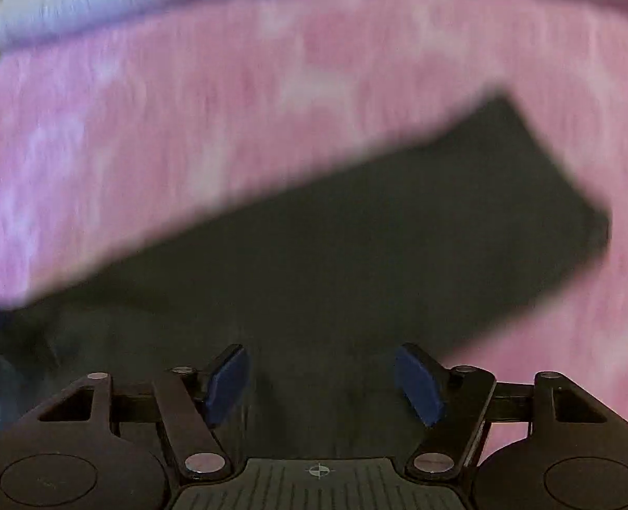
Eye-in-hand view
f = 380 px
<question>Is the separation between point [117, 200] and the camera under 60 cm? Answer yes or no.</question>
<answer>yes</answer>
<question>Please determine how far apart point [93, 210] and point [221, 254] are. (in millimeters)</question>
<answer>164 mm</answer>
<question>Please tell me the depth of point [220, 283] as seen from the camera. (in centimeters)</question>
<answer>26.8 cm</answer>
